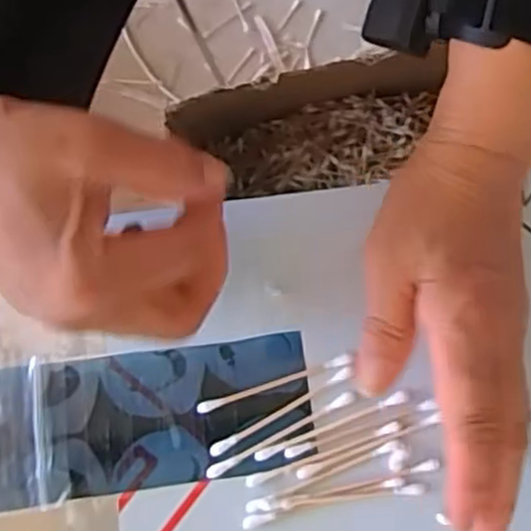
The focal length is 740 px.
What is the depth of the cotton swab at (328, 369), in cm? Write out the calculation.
Endpoints: (198, 413), (354, 362)
Physical span: about 7.5 cm
Span in pixels = sqrt((354 - 198)^2 + (413 - 362)^2) = 164 px
Distance = focal length * physical span / span in pixels = 740 * 7.5 / 164 = 33.8 cm
